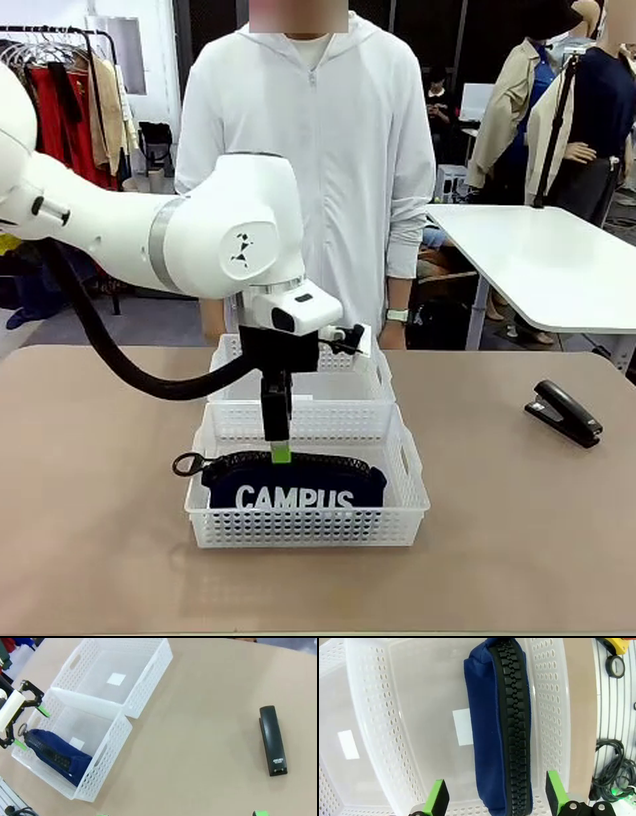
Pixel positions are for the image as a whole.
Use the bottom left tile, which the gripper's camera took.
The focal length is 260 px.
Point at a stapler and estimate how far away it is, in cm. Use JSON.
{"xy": [272, 741], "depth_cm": 41.9}
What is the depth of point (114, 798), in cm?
52.8
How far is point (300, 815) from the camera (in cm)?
39.5
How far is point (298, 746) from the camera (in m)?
0.444
